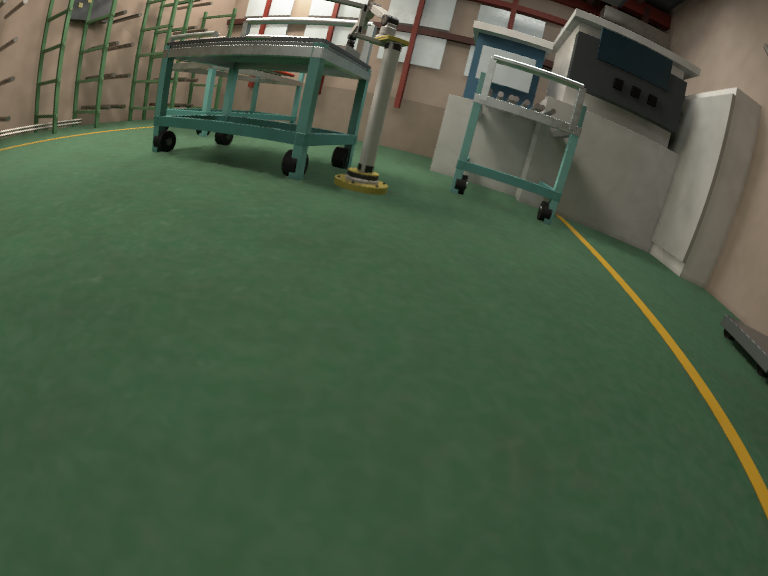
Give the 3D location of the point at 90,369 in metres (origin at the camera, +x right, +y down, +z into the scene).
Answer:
(-0.532, 0.148, 0.480)

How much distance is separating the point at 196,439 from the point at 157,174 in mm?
1861

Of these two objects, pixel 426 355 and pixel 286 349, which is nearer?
pixel 286 349

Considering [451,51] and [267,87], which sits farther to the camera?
[267,87]

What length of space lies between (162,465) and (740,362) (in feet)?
7.661

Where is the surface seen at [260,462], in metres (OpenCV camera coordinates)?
(-0.177, 0.250, 0.448)

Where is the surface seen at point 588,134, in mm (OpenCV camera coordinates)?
(2228, -1672, 3189)

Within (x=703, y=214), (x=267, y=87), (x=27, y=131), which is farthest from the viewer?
(x=267, y=87)

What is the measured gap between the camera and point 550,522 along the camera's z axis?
1.412 feet

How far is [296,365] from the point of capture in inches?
25.88

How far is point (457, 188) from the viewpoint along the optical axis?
2.941 meters

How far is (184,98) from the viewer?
6.122 m

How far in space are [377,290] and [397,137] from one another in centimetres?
615.8

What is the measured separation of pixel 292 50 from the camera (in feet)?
5.859

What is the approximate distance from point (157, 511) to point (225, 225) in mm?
1066

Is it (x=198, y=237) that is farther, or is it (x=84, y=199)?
(x=84, y=199)

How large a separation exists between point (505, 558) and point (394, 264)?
3.170ft

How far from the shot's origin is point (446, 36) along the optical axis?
5.330 m

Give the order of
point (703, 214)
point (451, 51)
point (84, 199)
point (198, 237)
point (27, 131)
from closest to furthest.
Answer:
1. point (198, 237)
2. point (84, 199)
3. point (703, 214)
4. point (27, 131)
5. point (451, 51)

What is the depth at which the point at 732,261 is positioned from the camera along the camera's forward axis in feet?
7.420

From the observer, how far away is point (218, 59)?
250.8 centimetres

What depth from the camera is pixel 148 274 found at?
2.630 feet

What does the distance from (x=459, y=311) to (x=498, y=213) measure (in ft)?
6.163
